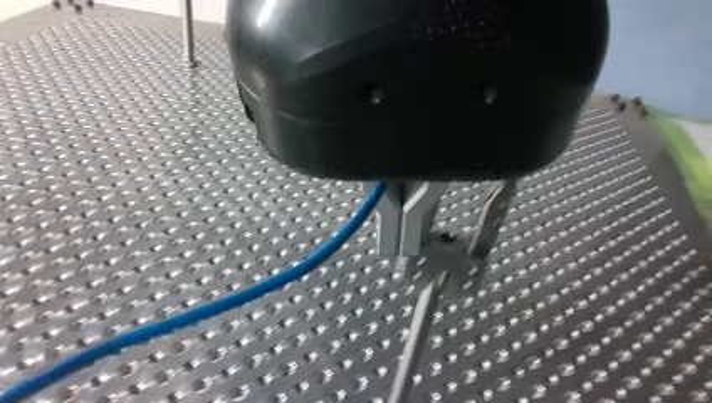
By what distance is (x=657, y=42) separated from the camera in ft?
2.205

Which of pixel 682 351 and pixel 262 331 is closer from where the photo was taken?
pixel 262 331

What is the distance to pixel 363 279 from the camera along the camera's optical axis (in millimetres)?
344

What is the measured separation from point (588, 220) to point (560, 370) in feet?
0.586

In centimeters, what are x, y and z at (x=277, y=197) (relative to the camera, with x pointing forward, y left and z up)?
(40.7, 6.7, 1.6)

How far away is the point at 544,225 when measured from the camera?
0.425m

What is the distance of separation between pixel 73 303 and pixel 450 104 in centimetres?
29.1

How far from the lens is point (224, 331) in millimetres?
295

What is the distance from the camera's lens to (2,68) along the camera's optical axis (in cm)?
52.5

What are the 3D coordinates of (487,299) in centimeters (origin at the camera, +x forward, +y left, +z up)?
(34.5, -8.5, -5.6)

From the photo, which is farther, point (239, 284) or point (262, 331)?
point (239, 284)

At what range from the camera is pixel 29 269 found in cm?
31.3

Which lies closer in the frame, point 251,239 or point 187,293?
point 187,293

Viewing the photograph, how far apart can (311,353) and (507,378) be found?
0.114 meters

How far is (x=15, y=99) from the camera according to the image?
47.6 centimetres

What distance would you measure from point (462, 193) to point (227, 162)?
0.206m

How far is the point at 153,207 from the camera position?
0.376 m
